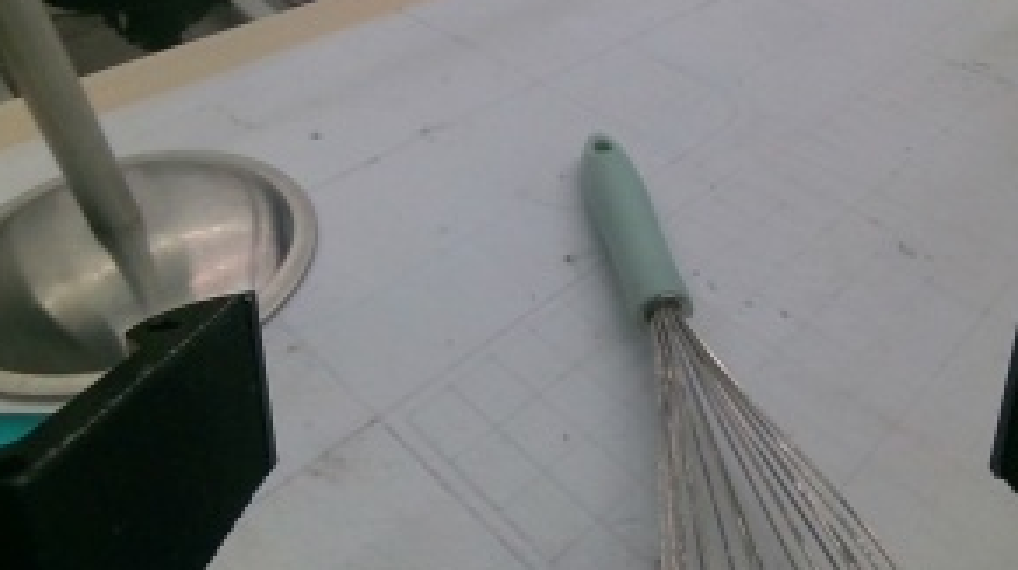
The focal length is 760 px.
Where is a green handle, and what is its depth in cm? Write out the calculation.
Pixel: (613, 194)
Opposite edges: (603, 240), (655, 219)
Apparent size = √((655 - 603)² + (240 - 219)²) = 56 px
Actual size ≈ 2.2 cm
Distance = focal length × actual size / apparent size = 760 × 2.2 / 56 = 29.9 cm
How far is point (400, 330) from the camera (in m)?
0.287
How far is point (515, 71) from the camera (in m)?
0.432
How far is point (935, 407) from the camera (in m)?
0.266
